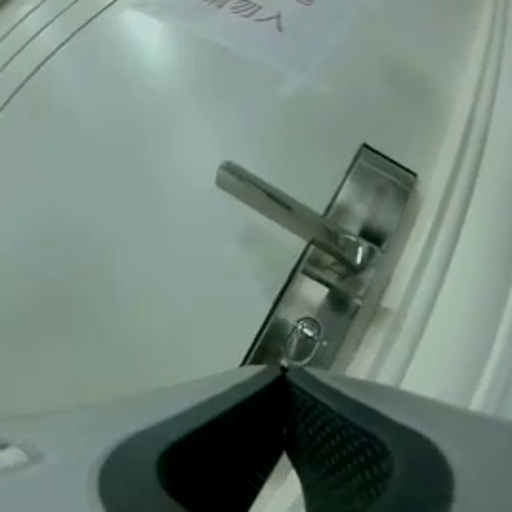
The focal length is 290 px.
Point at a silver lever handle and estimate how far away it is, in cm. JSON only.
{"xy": [270, 201], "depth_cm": 20.4}
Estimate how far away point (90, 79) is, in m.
0.292
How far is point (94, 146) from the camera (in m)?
0.269
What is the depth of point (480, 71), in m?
0.316
